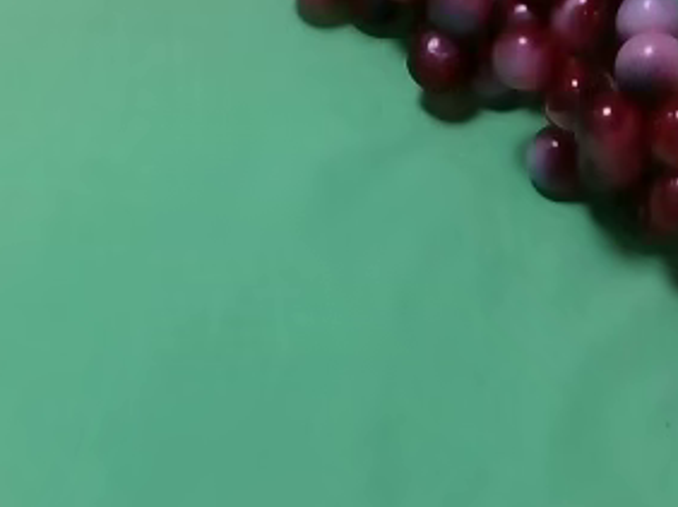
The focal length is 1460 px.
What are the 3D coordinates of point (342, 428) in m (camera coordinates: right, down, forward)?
(0.001, 0.047, 0.388)

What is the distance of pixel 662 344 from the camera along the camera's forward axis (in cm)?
40.9

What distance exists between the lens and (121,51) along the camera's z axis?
45.4 centimetres

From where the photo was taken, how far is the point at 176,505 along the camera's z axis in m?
0.372

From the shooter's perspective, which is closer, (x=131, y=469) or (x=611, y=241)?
(x=131, y=469)

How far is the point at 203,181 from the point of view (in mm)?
429

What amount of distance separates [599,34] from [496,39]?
3.4cm

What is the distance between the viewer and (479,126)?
1.468ft

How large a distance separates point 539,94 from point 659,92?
50mm

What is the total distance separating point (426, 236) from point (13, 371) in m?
0.123

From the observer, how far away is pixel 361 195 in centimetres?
43.0

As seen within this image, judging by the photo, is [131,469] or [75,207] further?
[75,207]

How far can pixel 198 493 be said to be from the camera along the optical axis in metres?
0.374

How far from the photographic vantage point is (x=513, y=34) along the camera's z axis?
0.428m

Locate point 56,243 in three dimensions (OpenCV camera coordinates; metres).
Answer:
(-0.080, -0.003, 0.414)

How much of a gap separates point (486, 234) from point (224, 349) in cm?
8.5

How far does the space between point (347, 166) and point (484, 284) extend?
2.18 inches

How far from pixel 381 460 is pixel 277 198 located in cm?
8.8

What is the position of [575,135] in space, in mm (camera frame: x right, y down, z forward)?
(67, -33, 418)

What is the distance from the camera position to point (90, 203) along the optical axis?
1.385ft
